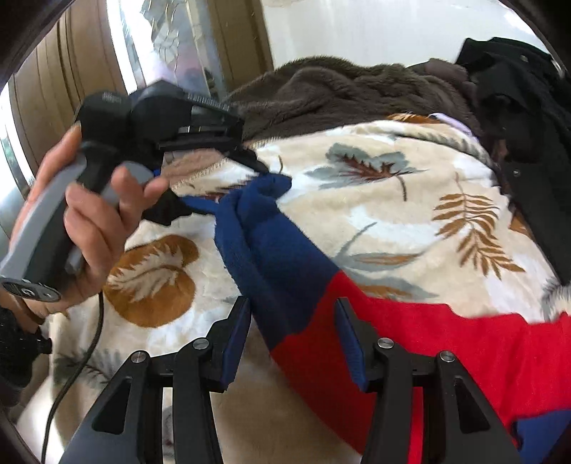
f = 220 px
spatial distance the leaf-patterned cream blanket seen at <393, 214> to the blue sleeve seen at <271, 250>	13.5cm.
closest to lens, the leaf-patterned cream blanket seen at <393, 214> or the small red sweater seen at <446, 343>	The small red sweater.
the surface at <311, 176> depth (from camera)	27.7cm.
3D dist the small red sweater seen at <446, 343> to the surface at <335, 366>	7.5cm.
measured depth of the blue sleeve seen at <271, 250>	16.9cm.
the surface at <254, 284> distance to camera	14.5cm.
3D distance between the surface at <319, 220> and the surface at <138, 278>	19.9cm.
